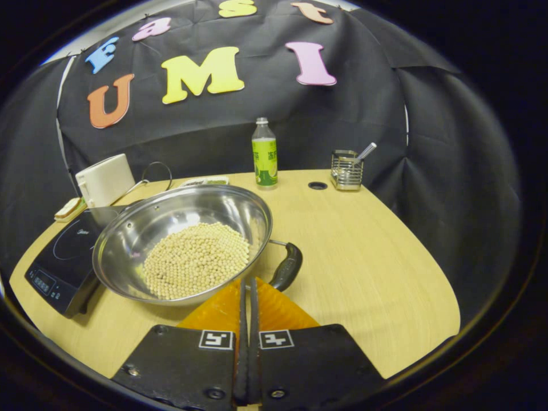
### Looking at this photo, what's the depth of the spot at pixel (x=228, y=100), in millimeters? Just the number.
610

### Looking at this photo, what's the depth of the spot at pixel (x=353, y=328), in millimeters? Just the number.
149

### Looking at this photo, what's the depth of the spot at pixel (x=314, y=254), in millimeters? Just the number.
273

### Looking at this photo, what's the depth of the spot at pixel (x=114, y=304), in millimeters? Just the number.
146

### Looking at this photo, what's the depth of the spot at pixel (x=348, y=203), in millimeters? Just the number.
425

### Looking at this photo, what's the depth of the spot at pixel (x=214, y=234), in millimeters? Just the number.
300

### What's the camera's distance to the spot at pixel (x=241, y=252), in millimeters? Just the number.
262

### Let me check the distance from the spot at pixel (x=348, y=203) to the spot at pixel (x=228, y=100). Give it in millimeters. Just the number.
614

